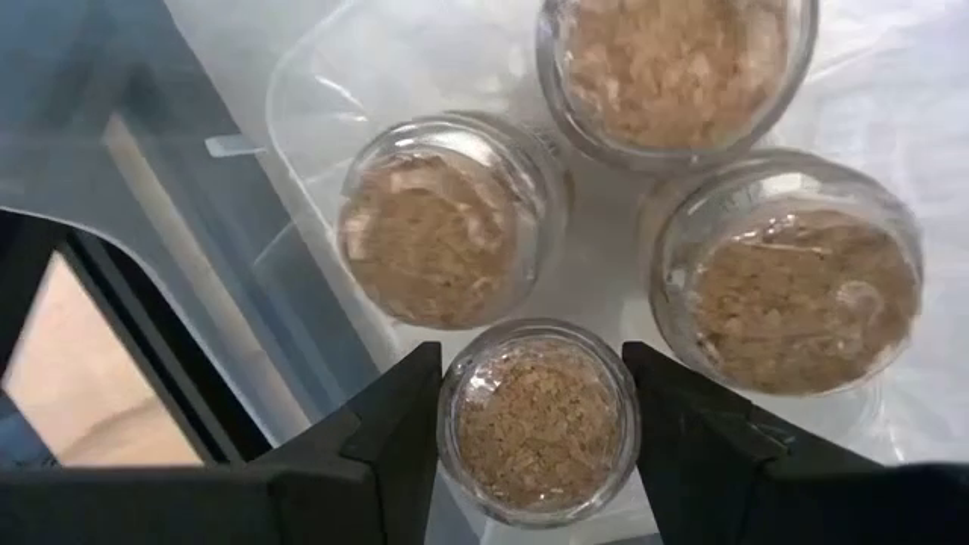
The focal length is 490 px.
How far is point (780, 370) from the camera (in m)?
0.074
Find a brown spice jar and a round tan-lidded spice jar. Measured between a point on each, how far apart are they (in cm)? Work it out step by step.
Brown spice jar: at (806, 289), depth ≈ 6.9 cm
Round tan-lidded spice jar: at (539, 409), depth ≈ 7.9 cm
Difference in the image plane ≈ 4.2 cm
Depth difference = 7.9 - 6.9 = 1.0 cm
Total distance = √(difference in the image plane² + depth difference²) = √(4.2² + 1.0²) = 4.3 cm
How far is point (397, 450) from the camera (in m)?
0.068
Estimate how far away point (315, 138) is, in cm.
14.9
